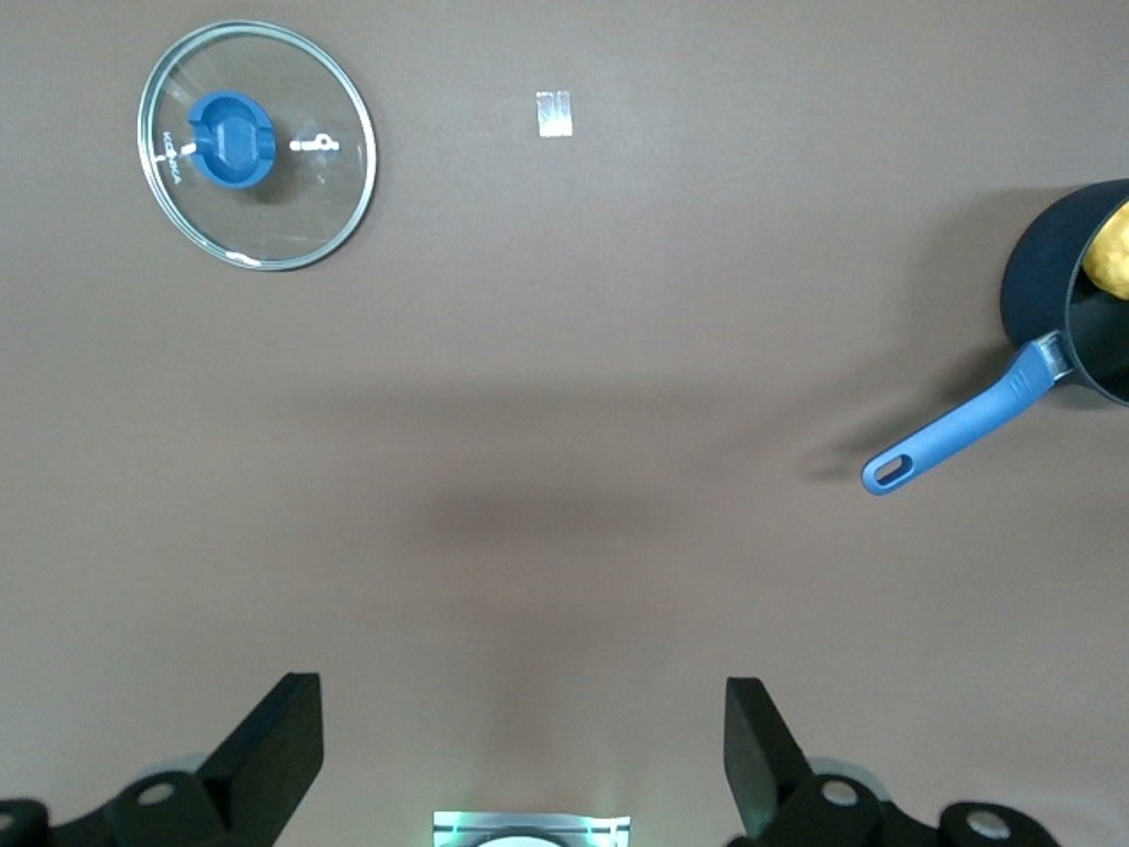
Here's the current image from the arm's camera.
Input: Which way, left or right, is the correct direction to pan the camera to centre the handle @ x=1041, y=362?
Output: right
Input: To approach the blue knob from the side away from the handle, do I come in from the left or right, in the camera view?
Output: left
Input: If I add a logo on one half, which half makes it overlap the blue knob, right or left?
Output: left
